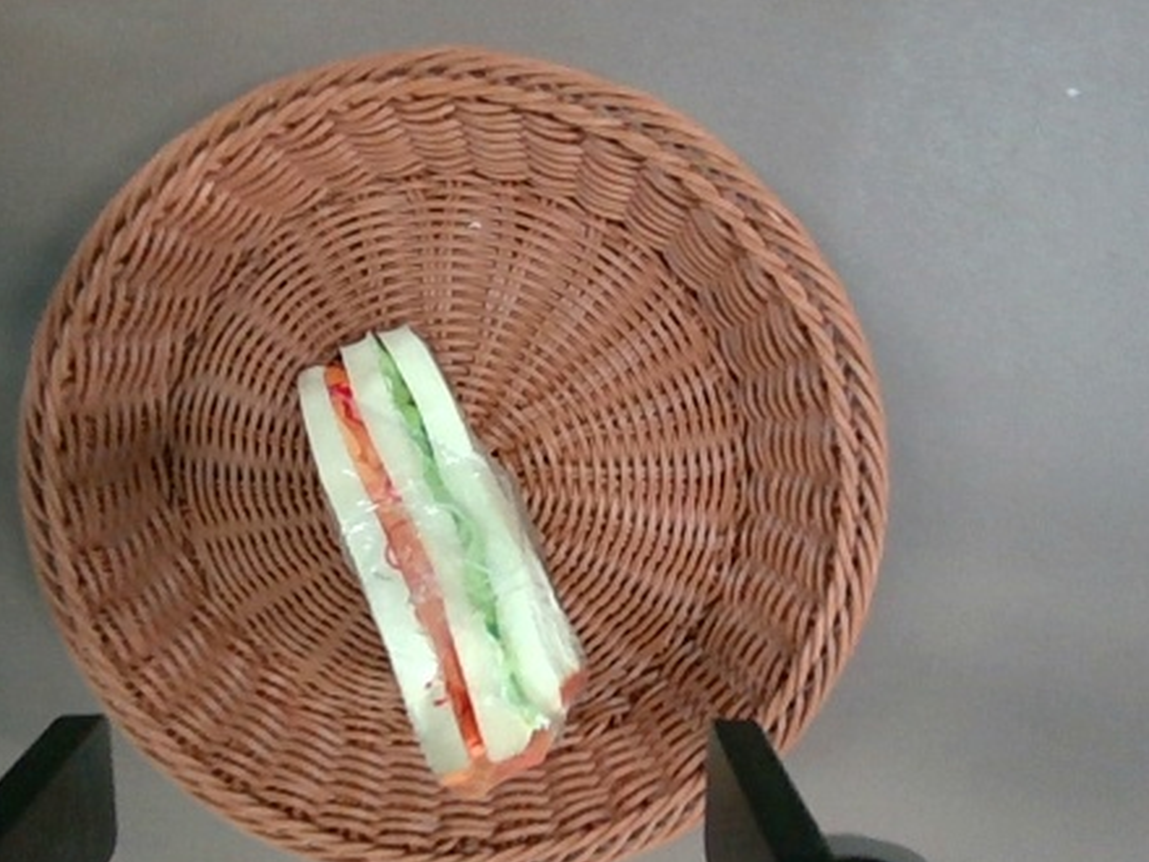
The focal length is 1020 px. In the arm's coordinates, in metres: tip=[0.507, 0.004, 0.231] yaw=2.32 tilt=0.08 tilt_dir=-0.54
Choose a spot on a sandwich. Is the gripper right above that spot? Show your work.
Sandwich: pixel (437, 565)
Where the gripper would land: (491, 478)
Error right in the picture ≈ -0.015 m
Error up in the picture ≈ -0.020 m
Picture right, in the arm's axes = (cos(yaw), sin(yaw)) = (cos(2.32), sin(2.32)) = (-0.681, 0.732)
Picture up, in the arm's axes = (-sin(yaw), cos(yaw)) = (-0.732, -0.681)
Move = error right × picture right + error up × picture up = -0.015 × (-0.681, 0.732) + (-0.020) × (-0.732, -0.681) = (0.025, 0.003) m
Target = tip + move = (0.507, 0.004) + (0.025, 0.003) = (0.532, 0.007) m
Distance to move = √(0.025² + 0.003²) = 0.025 m
Lined up (within 0.02 m)? 0.025 ≥ 0.02, so no
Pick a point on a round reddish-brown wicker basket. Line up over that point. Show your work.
Round reddish-brown wicker basket: pixel (173, 291)
Where the gripper would land: (491, 478)
Error right in the picture ≈ -0.115 m
Error up in the picture ≈ 0.057 m
Picture right, in the arm's axes = (cos(yaw), sin(yaw)) = (cos(2.32), sin(2.32)) = (-0.681, 0.732)
Picture up, in the arm's axes = (-sin(yaw), cos(yaw)) = (-0.732, -0.681)
Move = error right × picture right + error up × picture up = -0.115 × (-0.681, 0.732) + 0.057 × (-0.732, -0.681) = (0.037, -0.123) m
Target = tip + move = (0.507, 0.004) + (0.037, -0.123) = (0.544, -0.119) m
Distance to move = √(0.037² + (-0.123)²) = 0.128 m
Lined up before the move (within 0.02 m)? 0.128 ≥ 0.02, so no
